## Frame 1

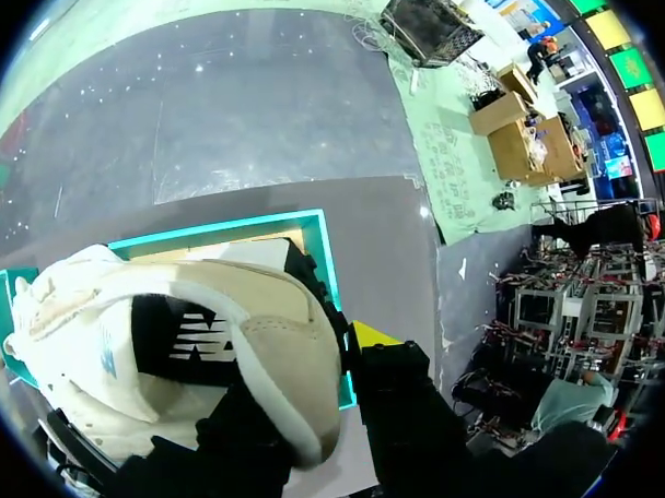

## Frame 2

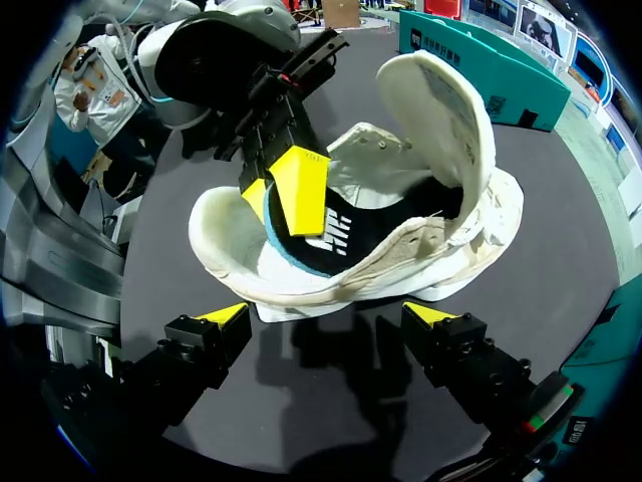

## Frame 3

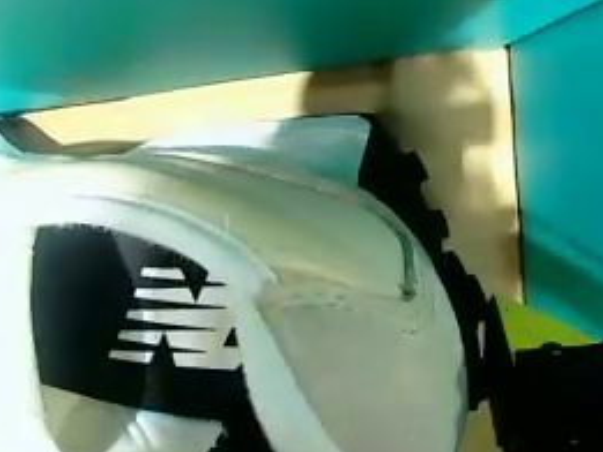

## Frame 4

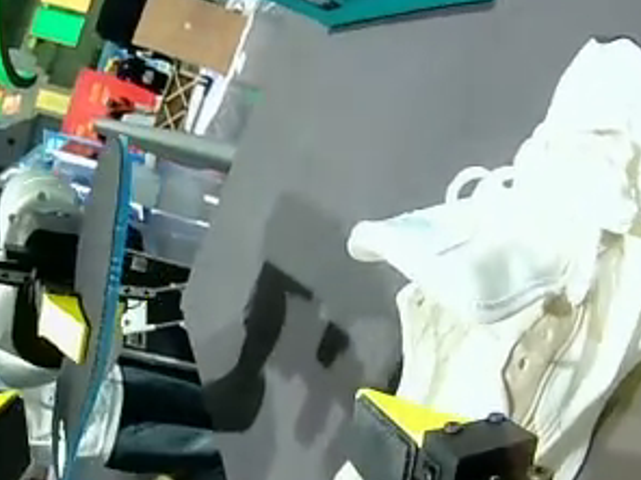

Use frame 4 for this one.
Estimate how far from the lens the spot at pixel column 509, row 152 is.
Around 0.32 metres.
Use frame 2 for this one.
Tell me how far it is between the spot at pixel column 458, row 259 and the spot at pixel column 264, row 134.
Around 0.15 metres.
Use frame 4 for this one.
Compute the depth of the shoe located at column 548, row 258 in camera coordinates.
Around 0.15 metres.
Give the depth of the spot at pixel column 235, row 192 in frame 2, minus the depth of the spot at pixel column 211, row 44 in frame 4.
-4.34 metres.
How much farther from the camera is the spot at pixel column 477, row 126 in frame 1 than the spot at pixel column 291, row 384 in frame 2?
1.49 metres.
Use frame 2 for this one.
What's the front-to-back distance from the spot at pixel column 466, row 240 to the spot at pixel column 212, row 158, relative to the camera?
Around 0.20 metres.
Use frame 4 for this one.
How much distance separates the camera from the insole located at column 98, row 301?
Around 0.19 metres.
